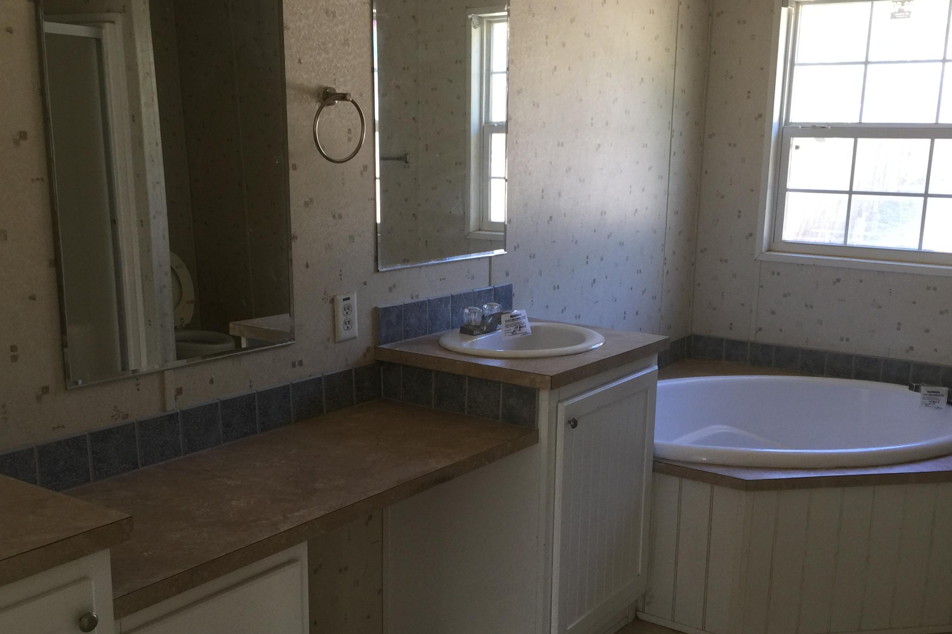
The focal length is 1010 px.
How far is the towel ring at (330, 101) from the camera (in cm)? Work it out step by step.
Opposite edges: (334, 87), (334, 164)
True size ≈ 18.0 cm
Size in pixels = 164 - 87 = 77 px
Depth = focal length · true size / size in pixels = 1010 · 18.0 / 77 = 236.1 cm
